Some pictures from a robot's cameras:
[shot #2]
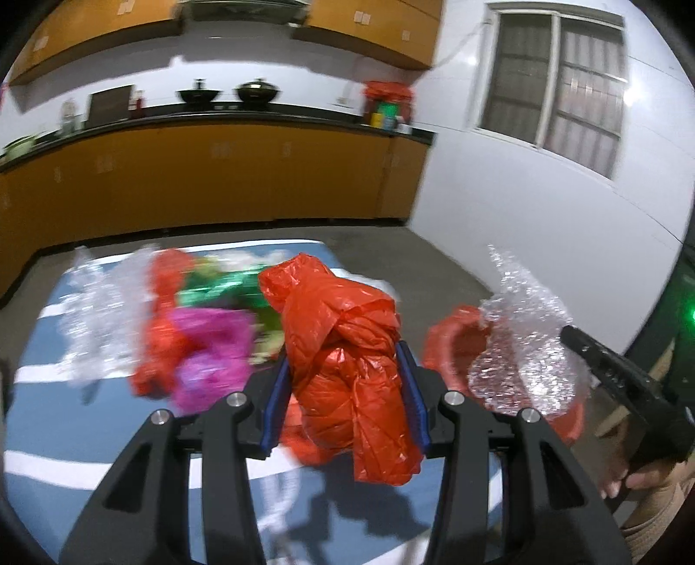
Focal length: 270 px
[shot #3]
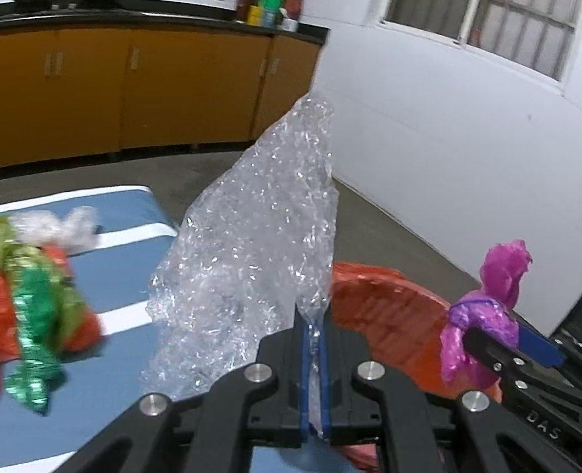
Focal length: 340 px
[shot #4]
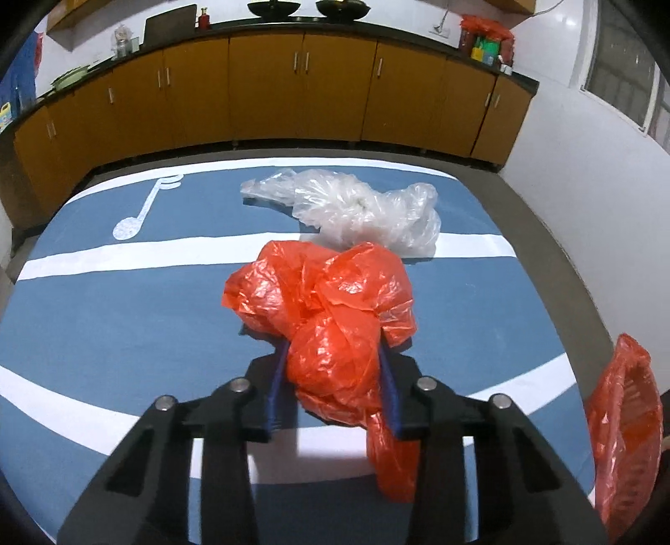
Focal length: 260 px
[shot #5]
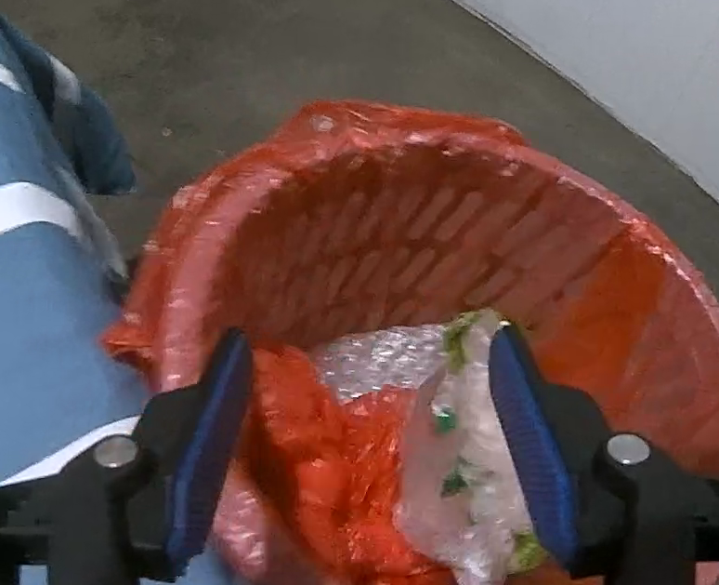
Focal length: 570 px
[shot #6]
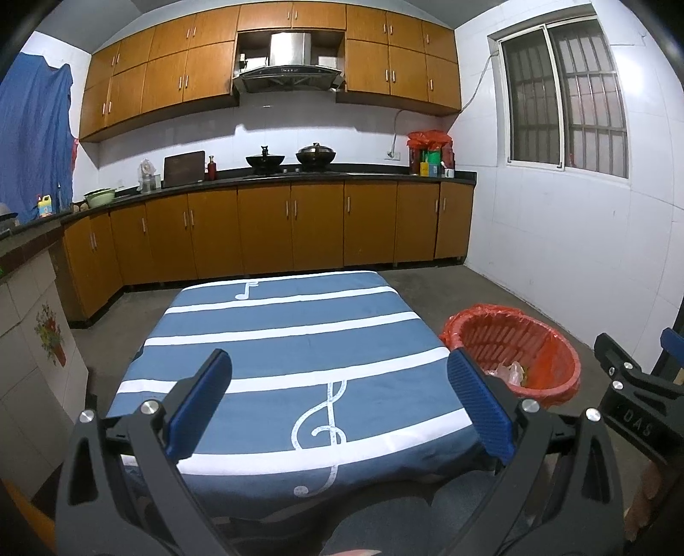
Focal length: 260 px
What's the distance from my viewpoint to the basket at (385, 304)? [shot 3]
0.46 m
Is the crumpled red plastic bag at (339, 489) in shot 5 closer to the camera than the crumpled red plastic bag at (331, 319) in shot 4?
No
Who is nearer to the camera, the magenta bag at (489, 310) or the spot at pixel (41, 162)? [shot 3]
The magenta bag at (489, 310)
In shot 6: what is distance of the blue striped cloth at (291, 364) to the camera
0.38 m
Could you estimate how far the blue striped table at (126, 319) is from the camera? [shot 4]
0.12 m
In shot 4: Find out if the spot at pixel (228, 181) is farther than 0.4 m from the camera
No
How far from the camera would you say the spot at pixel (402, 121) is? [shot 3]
1.59 m
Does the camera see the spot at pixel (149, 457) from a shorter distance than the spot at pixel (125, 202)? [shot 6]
Yes
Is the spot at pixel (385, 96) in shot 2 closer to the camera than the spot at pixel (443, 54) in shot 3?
No
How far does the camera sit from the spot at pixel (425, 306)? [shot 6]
1.58 m
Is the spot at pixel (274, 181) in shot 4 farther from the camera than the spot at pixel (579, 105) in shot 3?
No
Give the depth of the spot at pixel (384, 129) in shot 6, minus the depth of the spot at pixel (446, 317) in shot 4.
2.06 m
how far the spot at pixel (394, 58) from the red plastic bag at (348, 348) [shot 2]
2.48 m
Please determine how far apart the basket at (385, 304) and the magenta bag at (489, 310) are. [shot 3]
0.28 m
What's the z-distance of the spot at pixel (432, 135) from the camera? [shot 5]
0.29 m
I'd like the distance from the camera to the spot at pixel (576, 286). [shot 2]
1.04 m
